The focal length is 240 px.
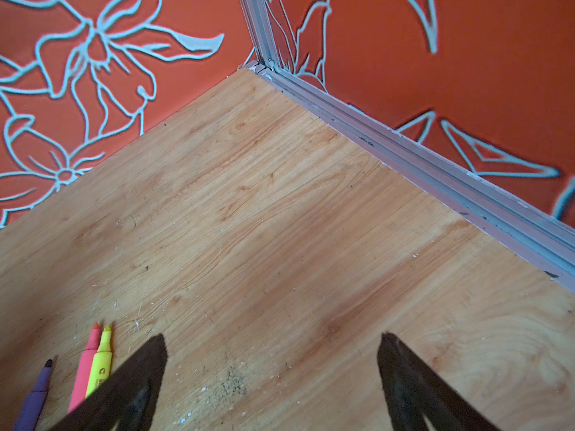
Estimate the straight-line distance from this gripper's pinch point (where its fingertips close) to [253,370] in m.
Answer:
0.128

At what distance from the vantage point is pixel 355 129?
377mm

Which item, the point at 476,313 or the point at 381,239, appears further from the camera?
the point at 381,239

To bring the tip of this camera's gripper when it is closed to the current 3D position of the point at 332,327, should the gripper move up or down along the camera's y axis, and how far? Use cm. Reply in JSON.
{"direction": "down", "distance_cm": 3.7}

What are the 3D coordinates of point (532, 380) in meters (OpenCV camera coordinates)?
(0.151, 0.095, 0.162)

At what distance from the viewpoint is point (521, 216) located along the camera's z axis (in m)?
0.254

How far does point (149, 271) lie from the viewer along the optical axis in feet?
0.903

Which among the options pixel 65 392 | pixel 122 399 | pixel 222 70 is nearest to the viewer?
pixel 122 399

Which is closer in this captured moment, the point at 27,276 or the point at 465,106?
the point at 465,106

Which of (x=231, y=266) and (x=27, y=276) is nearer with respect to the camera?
(x=231, y=266)

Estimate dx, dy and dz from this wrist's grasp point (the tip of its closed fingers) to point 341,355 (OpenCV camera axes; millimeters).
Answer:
(48, 53, 95)

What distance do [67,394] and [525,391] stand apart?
1.218ft

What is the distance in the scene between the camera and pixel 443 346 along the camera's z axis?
18.0 cm

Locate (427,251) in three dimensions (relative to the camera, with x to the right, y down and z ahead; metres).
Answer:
(0.119, 0.029, 0.215)

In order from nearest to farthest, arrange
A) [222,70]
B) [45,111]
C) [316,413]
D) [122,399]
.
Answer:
[122,399]
[316,413]
[45,111]
[222,70]

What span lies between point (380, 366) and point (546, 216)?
0.871 feet

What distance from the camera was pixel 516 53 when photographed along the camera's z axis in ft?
0.652

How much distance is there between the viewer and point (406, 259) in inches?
8.49

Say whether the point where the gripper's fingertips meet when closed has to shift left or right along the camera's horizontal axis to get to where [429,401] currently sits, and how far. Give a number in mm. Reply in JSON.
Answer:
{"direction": "right", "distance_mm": 45}

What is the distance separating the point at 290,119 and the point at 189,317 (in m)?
0.274

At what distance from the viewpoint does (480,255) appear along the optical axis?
0.204m

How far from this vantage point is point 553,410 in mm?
154

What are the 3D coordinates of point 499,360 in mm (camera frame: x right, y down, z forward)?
(138, 89, 170)

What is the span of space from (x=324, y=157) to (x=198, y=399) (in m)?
0.259

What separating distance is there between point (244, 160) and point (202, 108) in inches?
6.90

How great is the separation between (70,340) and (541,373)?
408 mm

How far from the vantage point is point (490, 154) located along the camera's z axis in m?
0.265
